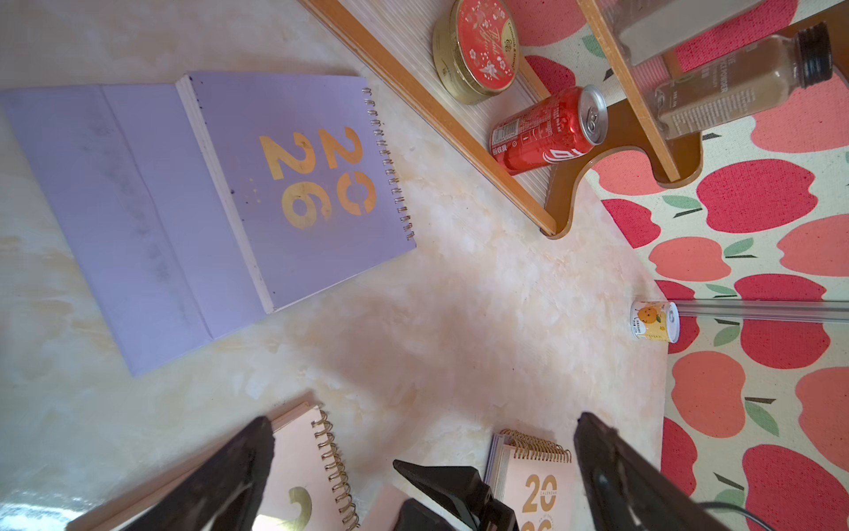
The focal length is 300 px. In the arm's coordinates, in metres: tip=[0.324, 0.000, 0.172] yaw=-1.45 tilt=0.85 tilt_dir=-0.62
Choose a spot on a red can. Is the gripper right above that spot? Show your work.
Red can: at (555, 131)
Going straight down, the gripper lands at: (290, 354)
Gap right in the image ≈ 0.217 m
Gap up in the image ≈ 0.193 m
Image right, in the arm's axes = (cos(yaw), sin(yaw)) = (cos(-1.45), sin(-1.45)) = (0.121, -0.993)
Image up, in the arm's axes = (-sin(yaw), cos(yaw)) = (0.993, 0.121)
Move = gap right * image right + gap up * image up = 0.217 * (0.121, -0.993) + 0.193 * (0.993, 0.121) = (0.218, -0.192) m
New position = tip + move = (0.324, 0.000) + (0.218, -0.192) = (0.542, -0.192) m
Length of the move = sqrt(0.218^2 + (-0.192)^2) = 0.290 m
Lined up (within 0.02 m)? 0.290 >= 0.02, so no
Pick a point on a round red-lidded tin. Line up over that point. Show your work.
Round red-lidded tin: at (476, 43)
Going straight down, the gripper lands at: (290, 354)
Gap right in the image ≈ 0.156 m
Gap up in the image ≈ 0.285 m
Image right, in the arm's axes = (cos(yaw), sin(yaw)) = (cos(-1.45), sin(-1.45)) = (0.121, -0.993)
Image up, in the arm's axes = (-sin(yaw), cos(yaw)) = (0.993, 0.121)
Move = gap right * image right + gap up * image up = 0.156 * (0.121, -0.993) + 0.285 * (0.993, 0.121) = (0.302, -0.120) m
New position = tip + move = (0.324, 0.000) + (0.302, -0.120) = (0.626, -0.120) m
Length of the move = sqrt(0.302^2 + (-0.120)^2) = 0.325 m
Lined up before the move (within 0.02 m)? 0.325 >= 0.02, so no
